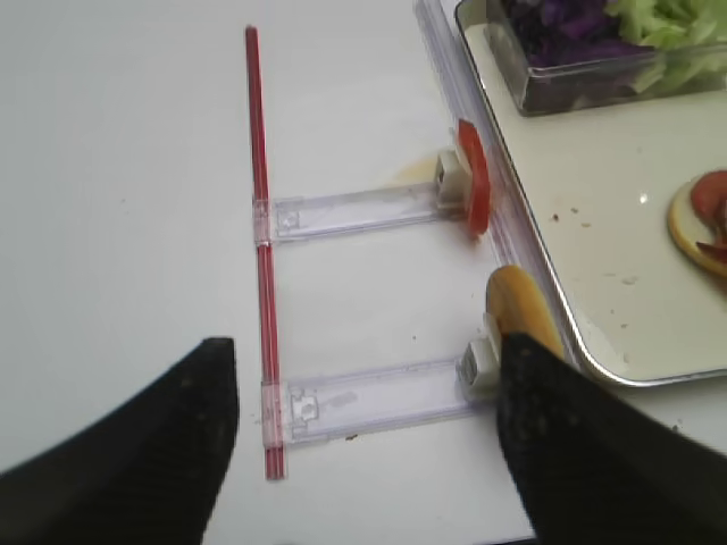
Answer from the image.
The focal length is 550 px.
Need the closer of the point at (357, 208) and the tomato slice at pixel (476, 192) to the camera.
the tomato slice at pixel (476, 192)
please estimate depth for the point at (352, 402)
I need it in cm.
roughly 33.4 cm
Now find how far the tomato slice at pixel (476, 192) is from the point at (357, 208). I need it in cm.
roughly 9.7 cm
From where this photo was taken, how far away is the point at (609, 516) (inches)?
roughly 2.8 in
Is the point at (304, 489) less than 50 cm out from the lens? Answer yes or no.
yes
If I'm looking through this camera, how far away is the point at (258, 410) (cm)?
roughly 33.4 cm
